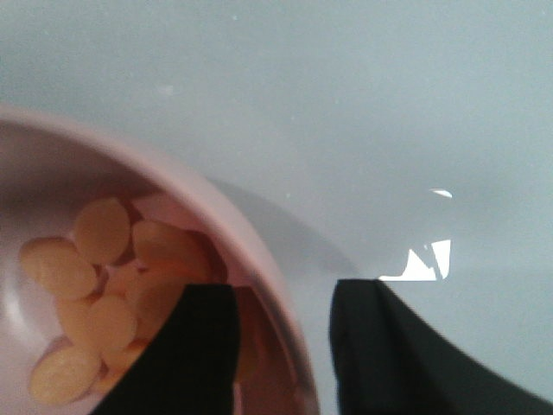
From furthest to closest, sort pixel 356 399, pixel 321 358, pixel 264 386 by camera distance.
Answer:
pixel 321 358
pixel 264 386
pixel 356 399

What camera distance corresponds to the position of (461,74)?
0.13m

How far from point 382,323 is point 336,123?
0.07 metres

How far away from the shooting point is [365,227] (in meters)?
0.14

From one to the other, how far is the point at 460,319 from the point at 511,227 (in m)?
0.04

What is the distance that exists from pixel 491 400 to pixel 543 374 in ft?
0.34

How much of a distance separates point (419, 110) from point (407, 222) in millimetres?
36

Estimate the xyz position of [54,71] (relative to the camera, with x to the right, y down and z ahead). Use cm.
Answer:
(-6.9, -4.0, 13.5)

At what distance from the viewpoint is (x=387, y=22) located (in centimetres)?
12.5

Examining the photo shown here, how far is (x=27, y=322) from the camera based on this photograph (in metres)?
0.15

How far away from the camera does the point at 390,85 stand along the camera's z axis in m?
0.13

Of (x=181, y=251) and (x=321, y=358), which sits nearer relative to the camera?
(x=181, y=251)

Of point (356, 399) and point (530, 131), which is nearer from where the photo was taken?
point (356, 399)

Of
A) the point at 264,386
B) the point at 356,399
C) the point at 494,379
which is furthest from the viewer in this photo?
the point at 264,386

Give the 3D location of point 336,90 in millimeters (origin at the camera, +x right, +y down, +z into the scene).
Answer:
(19, -33, 131)

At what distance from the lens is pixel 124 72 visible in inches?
5.27

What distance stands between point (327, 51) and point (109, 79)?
0.07 m

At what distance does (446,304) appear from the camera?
145 mm

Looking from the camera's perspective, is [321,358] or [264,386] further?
[321,358]

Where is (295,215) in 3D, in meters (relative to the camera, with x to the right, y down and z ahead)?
(0.007, 0.006, 0.140)

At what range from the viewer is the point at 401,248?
0.460 feet

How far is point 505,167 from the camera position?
0.434ft
